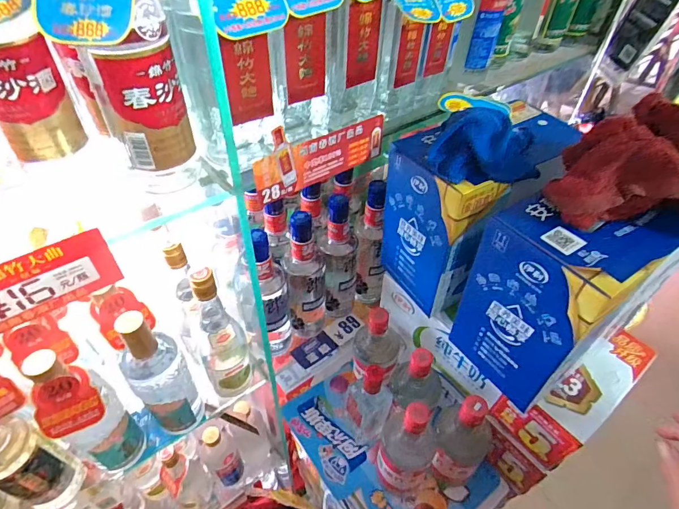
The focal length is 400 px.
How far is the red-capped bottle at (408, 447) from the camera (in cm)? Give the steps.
Endpoints: (418, 402), (395, 493)
Physical size: about 13.3 cm
Size in pixels = sqrt((418 - 395)^2 + (493 - 402)^2) = 94 px
Depth = focal length * physical size / size in pixels = 400 * 13.3 / 94 = 56.6 cm
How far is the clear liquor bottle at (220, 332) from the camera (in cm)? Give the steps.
Endpoints: (197, 270), (238, 394)
Physical size: about 18.9 cm
Size in pixels = sqrt((238 - 197)^2 + (394 - 270)^2) = 131 px
Depth = focal length * physical size / size in pixels = 400 * 18.9 / 131 = 57.7 cm
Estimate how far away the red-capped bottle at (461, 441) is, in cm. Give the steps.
Endpoints: (469, 395), (457, 486)
Physical size: about 13.4 cm
Size in pixels = sqrt((469 - 457)^2 + (486 - 395)^2) = 92 px
Depth = focal length * physical size / size in pixels = 400 * 13.4 / 92 = 58.3 cm
